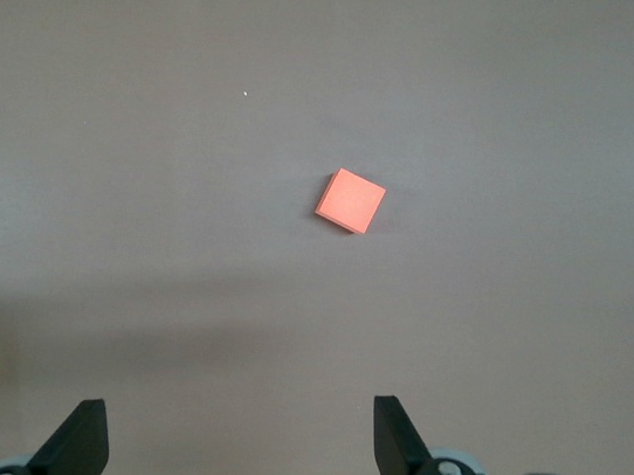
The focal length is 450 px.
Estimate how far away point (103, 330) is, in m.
0.620
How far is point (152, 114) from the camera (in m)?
0.608
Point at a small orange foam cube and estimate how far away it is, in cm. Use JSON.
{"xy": [350, 202], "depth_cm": 55.2}
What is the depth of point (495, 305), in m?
0.612
